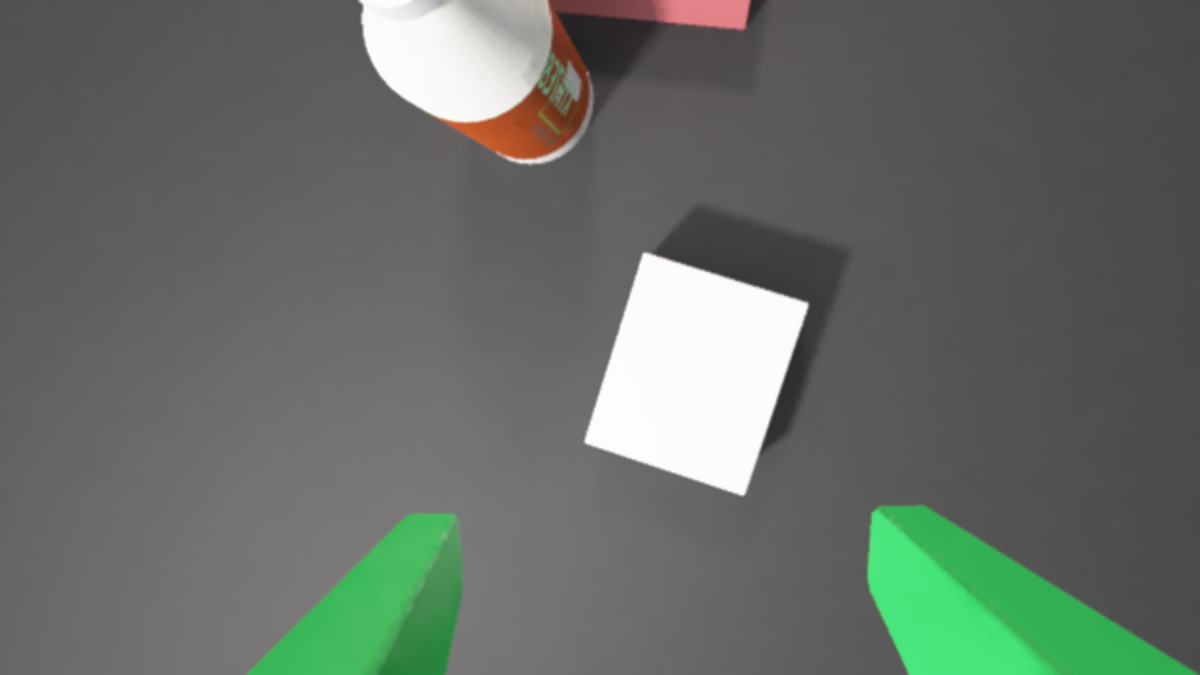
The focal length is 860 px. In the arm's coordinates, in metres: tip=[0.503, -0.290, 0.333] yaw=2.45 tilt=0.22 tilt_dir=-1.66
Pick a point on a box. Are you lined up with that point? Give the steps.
Box: at (696, 374)
Spot straight below the gripper: (688, 367)
Gap right in the picture ≈ 0.003 m
Gap up in the picture ≈ -0.002 m
Picture right, in the arm's axes = (cos(yaw), sin(yaw)) = (cos(2.45), sin(2.45)) = (-0.770, 0.638)
Picture up, in the arm's axes = (-sin(yaw), cos(yaw)) = (-0.638, -0.770)
Move = gap right · picture right + gap up · picture up = 0.003 · (-0.770, 0.638) + (-0.002) · (-0.638, -0.770) = (-0.001, 0.003) m
New position = tip + move = (0.503, -0.290) + (-0.001, 0.003) = (0.502, -0.287) m
Distance to move = √((-0.001)² + 0.003²) = 0.003 m
Lined up (within 0.02 m)? 0.003 < 0.02, so yes
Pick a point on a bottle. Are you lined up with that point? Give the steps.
Bottle: at (486, 70)
Spot straight below the gripper: (688, 367)
Gap right in the picture ≈ -0.064 m
Gap up in the picture ≈ 0.108 m
Picture right, in the arm's axes = (cos(yaw), sin(yaw)) = (cos(2.45), sin(2.45)) = (-0.770, 0.638)
Picture up, in the arm's axes = (-sin(yaw), cos(yaw)) = (-0.638, -0.770)
Move = gap right · picture right + gap up · picture up = -0.064 · (-0.770, 0.638) + 0.108 · (-0.638, -0.770) = (-0.020, -0.124) m
New position = tip + move = (0.503, -0.290) + (-0.020, -0.124) = (0.483, -0.414) m
Distance to move = √((-0.020)² + (-0.124)²) = 0.126 m
Lined up (within 0.02 m)? 0.126 ≥ 0.02, so no
